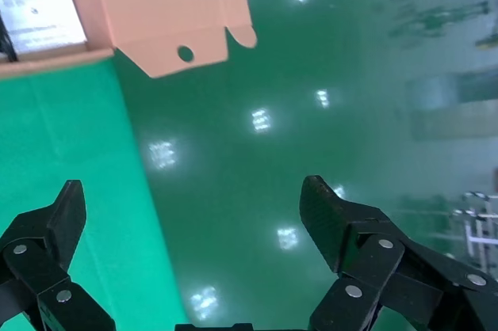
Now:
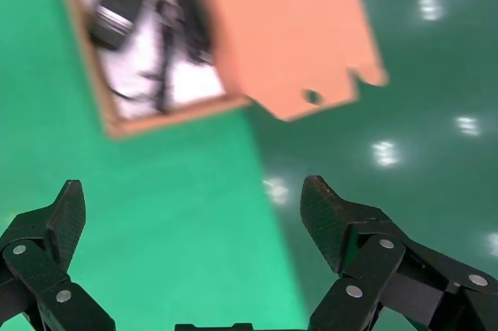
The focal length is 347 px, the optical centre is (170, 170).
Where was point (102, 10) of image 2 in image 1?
out of view
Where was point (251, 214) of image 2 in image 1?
[119, 182]
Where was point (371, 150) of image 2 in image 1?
[246, 116]
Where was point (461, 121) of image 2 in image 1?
[321, 92]
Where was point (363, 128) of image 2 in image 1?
[236, 92]
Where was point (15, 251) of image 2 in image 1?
on the gripper
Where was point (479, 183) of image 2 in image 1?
[328, 148]
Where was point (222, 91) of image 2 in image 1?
[85, 39]
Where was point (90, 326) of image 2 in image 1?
on the gripper
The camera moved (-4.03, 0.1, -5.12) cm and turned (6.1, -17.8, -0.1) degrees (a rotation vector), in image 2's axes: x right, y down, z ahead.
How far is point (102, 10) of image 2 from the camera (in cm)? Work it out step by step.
In image 1: out of view, so can't triangulate
Estimated depth ~ 41.3 cm
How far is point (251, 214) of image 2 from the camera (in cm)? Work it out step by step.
In image 1: (119, 182)
Lens distortion: small
Without the rotation = (119, 182) rotated by (-6.1, 17.8, 0.1) degrees = (228, 220)
Shift in x = 228 - 251 = -23 px
Pixels from centre = 228 - 170 = 58 px
Depth = (focal length * move right - pixels from centre * move ahead) / shift = (347 * (-4.03) - 58 * (-5.12)) / (-23) = (-1398.41 - (-296.96)) / (-23) = -1101.45 / (-23) = 47.9 cm
